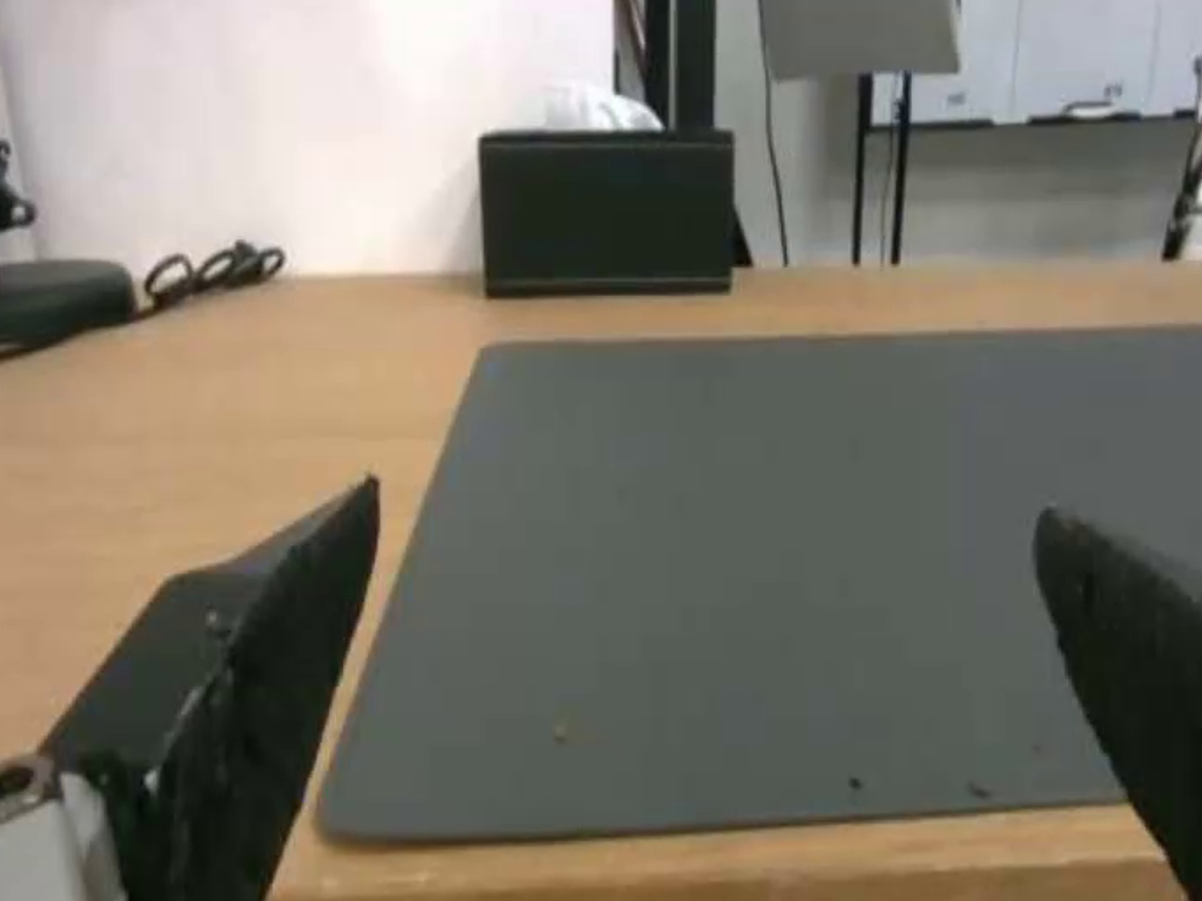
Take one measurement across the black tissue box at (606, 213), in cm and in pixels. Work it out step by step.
Physical size ≈ 19.9 cm
Opposite edges: (483, 214), (733, 212)
Apparent size = √((733 - 483)² + (214 - 212)²) = 250 px
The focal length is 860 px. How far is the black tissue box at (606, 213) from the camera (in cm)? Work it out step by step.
Distance = focal length × physical size / apparent size = 860 × 19.9 / 250 = 68.5 cm
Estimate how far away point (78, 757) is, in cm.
7.8
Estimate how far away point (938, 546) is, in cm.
31.7
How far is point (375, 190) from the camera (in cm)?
79.3
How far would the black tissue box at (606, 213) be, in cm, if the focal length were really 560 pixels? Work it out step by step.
Distance = focal length × physical size / apparent size = 560 × 19.9 / 250 = 44.6 cm
